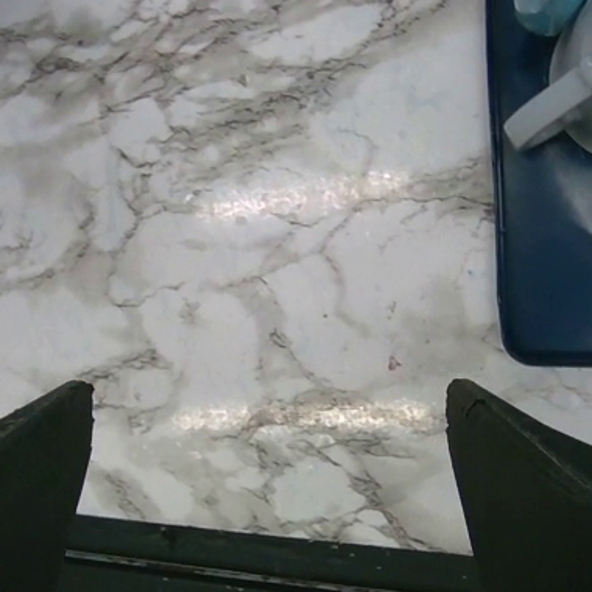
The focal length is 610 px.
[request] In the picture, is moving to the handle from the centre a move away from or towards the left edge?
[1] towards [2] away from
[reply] 2
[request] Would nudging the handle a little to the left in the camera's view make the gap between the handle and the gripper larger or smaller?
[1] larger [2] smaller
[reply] 2
